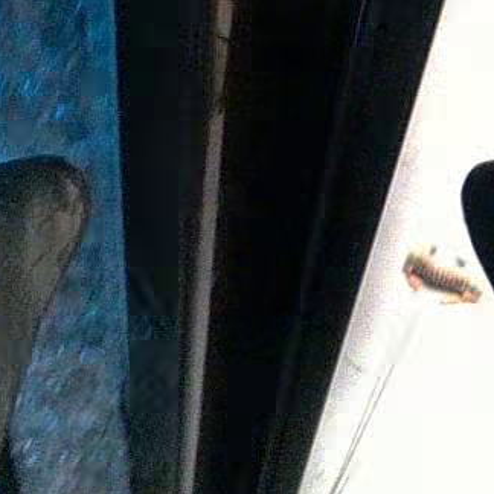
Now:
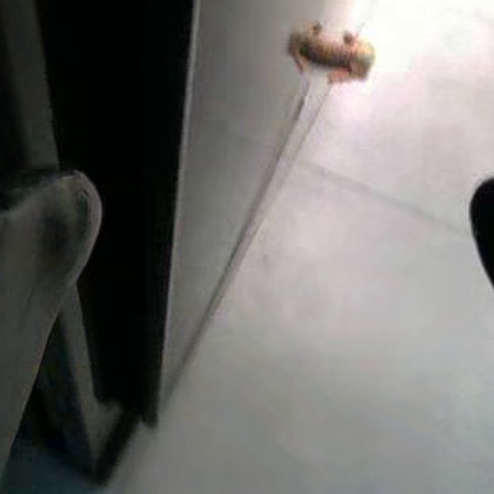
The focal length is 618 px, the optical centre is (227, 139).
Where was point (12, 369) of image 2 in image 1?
on the gripper
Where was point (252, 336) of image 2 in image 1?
out of view
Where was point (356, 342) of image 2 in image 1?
out of view
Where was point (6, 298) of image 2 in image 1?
on the gripper
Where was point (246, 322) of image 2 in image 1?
out of view
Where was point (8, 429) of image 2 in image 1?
on the gripper
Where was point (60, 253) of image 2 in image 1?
on the gripper
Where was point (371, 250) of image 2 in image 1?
out of view
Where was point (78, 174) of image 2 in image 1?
on the gripper
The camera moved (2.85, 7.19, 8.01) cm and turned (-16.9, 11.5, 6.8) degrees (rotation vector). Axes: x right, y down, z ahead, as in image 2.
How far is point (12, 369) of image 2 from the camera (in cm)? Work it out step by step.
In image 1: it moves with the camera, so can't triangulate
Estimated depth ≈ 7.5 cm
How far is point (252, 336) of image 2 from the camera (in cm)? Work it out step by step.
In image 1: out of view, so can't triangulate
Estimated depth ≈ 78.1 cm
